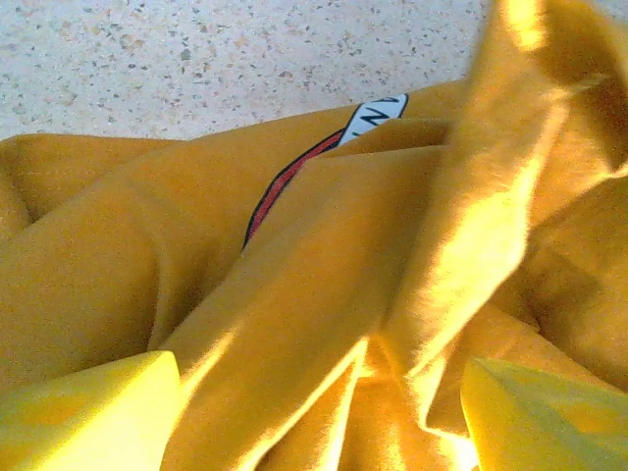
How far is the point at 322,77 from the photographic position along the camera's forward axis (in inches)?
7.09

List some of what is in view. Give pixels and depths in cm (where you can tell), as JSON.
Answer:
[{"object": "t-shirt", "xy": [295, 246]}, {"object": "small white label", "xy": [373, 117], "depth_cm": 16.8}]

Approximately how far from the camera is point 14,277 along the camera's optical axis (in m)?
0.117

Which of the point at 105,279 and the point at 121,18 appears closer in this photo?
the point at 105,279

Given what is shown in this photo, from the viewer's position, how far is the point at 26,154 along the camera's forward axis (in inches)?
5.37

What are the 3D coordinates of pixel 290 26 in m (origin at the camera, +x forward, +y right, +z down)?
(0.176, -0.011, -0.097)

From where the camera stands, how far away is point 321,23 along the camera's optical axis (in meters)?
0.180

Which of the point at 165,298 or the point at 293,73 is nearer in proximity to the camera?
the point at 165,298

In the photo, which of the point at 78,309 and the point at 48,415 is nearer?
the point at 48,415

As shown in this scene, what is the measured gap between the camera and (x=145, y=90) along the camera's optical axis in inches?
6.21

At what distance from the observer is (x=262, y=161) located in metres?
0.155

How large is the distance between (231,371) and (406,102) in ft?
0.457

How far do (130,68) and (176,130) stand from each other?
0.030 metres

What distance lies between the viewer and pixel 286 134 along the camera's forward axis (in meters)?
0.161

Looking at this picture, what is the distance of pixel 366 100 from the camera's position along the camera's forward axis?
0.613 feet

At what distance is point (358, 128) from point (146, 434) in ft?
0.440

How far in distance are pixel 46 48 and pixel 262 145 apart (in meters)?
0.091

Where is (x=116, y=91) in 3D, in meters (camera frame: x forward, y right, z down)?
(0.154, -0.081, -0.058)
